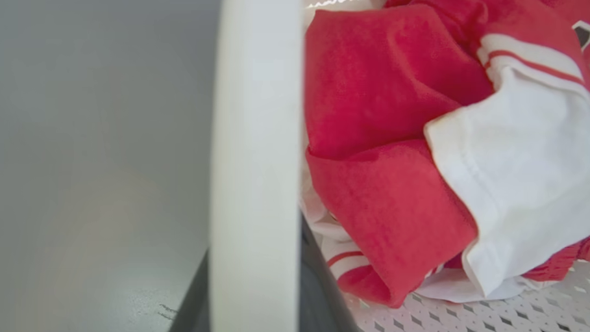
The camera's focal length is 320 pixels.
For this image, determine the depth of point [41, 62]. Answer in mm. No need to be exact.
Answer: Around 254 mm.
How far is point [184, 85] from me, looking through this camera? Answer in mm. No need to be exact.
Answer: Roughly 274 mm from the viewpoint.
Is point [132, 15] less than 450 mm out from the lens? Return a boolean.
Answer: True
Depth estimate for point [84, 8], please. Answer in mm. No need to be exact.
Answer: That's 265 mm.
